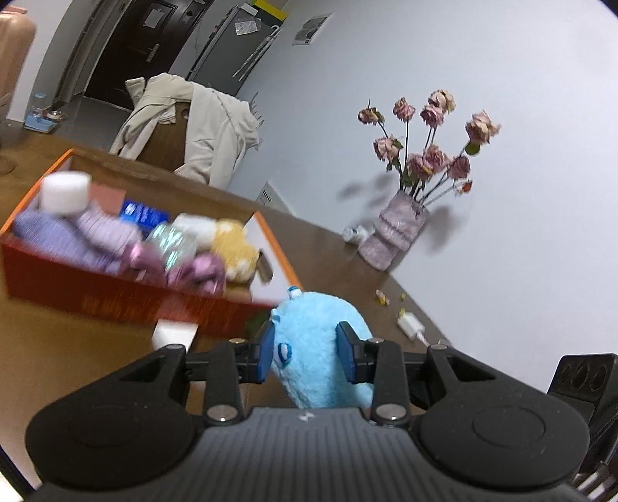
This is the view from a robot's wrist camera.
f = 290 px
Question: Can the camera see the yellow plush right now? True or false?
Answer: true

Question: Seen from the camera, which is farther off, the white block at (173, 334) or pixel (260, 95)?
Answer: Pixel (260, 95) is farther.

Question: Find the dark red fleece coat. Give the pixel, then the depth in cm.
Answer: There isn't a dark red fleece coat in this view.

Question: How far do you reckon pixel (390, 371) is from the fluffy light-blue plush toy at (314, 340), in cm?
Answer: I'd say 6.9 centimeters.

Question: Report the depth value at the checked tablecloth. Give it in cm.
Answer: I can't answer that: there isn't a checked tablecloth in the photo.

